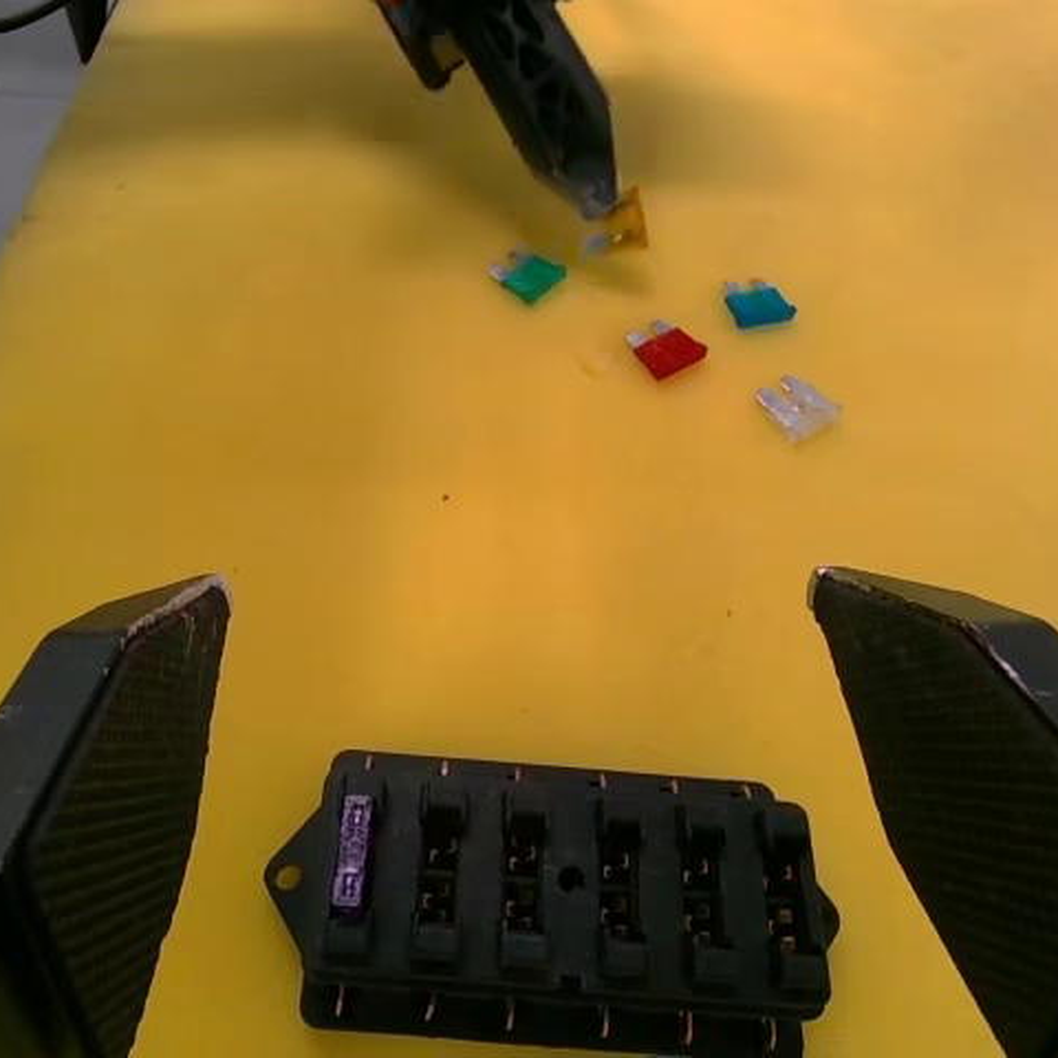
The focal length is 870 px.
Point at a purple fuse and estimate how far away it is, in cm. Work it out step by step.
Location: (353, 851)
Endpoints: (345, 913), (360, 795)
Span in the image = sqrt((360 - 345)**2 + (913 - 795)**2) = 119 px
Physical span ~ 1.9 cm
Depth = focal length * physical span / span in the image = 870 * 1.9 / 119 = 13.9 cm
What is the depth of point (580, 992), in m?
0.142
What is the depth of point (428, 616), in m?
0.203
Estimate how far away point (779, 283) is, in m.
0.269
